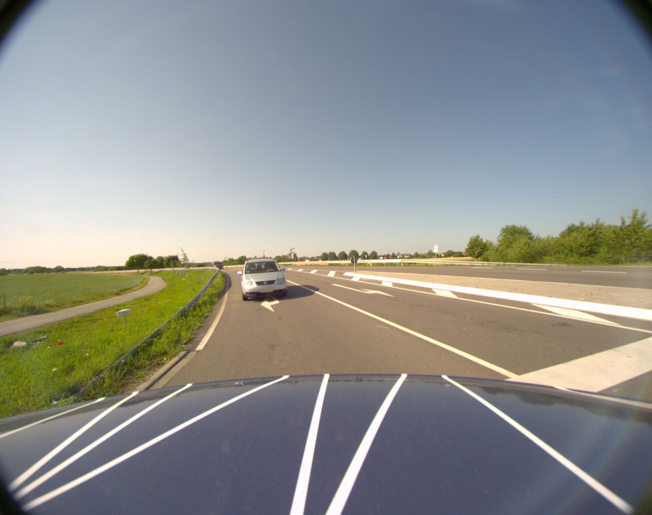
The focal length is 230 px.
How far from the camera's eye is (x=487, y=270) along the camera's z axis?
625 inches

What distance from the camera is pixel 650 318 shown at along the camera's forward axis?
4478 millimetres

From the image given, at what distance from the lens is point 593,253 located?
2803cm

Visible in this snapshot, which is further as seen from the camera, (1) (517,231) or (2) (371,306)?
(1) (517,231)

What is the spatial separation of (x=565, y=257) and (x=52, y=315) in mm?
45996

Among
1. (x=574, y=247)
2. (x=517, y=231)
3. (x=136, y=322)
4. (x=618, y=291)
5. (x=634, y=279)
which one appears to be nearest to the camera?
(x=136, y=322)

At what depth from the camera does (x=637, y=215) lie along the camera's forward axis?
900 inches

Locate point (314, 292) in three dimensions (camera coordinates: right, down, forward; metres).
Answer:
(-0.63, 1.54, 11.00)

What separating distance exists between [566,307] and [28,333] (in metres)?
16.6

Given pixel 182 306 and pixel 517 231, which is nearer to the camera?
pixel 182 306

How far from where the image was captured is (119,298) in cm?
2150

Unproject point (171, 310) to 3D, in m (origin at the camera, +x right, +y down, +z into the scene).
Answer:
(-5.47, 1.77, 8.04)

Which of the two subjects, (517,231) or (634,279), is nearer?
(634,279)

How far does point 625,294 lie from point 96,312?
2177cm

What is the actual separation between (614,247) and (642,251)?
1925 mm

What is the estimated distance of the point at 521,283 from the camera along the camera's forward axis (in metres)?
10.5

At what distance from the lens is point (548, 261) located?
2752cm

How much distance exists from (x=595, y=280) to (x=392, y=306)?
34.4 ft

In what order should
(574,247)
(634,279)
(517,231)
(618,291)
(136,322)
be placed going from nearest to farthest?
(136,322)
(618,291)
(634,279)
(574,247)
(517,231)

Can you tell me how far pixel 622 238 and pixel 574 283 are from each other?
24318mm

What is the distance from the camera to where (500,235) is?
200ft

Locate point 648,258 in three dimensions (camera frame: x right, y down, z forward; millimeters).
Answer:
(32924, -200, 23441)

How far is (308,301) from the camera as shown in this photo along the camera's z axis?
8.83m
